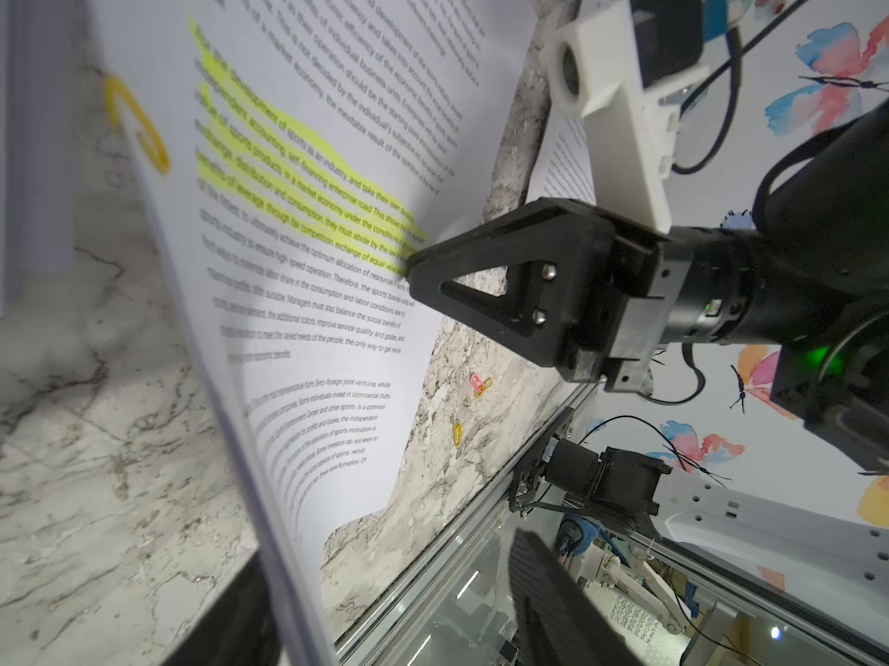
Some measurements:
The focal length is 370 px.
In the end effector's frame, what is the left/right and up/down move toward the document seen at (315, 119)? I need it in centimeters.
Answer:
left: 2.8 centimeters; up: 9.4 centimeters
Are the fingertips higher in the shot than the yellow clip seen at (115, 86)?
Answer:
no
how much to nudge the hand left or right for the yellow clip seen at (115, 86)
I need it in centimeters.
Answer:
left: 6.9 centimeters
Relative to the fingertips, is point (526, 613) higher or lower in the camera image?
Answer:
lower
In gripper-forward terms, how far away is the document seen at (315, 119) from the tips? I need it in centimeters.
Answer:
about 9.0 centimeters
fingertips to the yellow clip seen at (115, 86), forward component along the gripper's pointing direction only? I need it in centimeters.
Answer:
about 4.7 centimeters
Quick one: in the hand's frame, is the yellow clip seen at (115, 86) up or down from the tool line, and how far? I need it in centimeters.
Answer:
up: 9.9 centimeters
